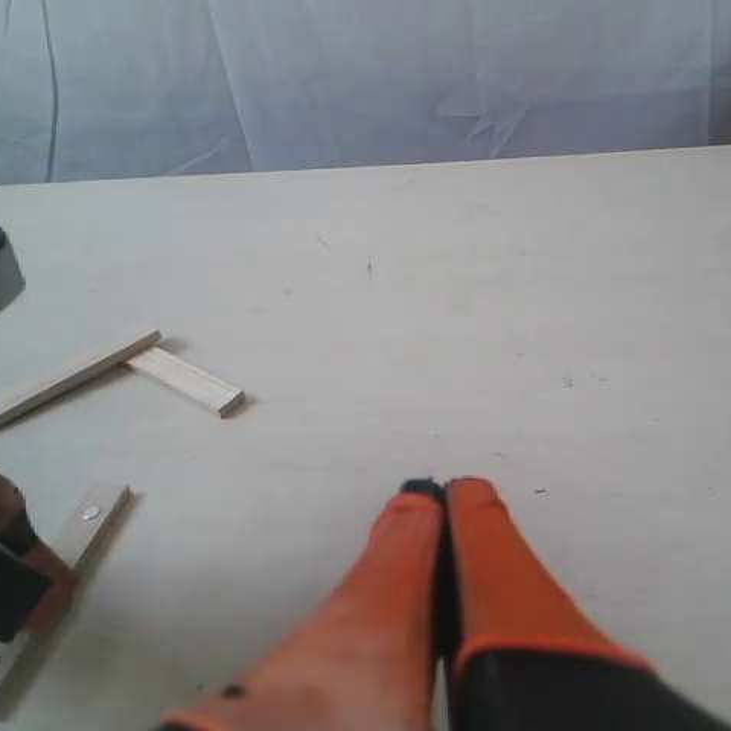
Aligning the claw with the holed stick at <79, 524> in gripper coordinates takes 17 centimetres to the left and 13 centimetres down.
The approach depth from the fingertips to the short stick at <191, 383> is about 29 centimetres.
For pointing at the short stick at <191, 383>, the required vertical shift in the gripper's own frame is down.
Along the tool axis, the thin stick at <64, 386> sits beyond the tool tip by 29 centimetres.
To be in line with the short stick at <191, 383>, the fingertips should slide 14 centimetres to the left.
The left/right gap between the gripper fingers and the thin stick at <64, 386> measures 21 centimetres to the left.
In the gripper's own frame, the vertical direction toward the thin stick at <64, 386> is down.
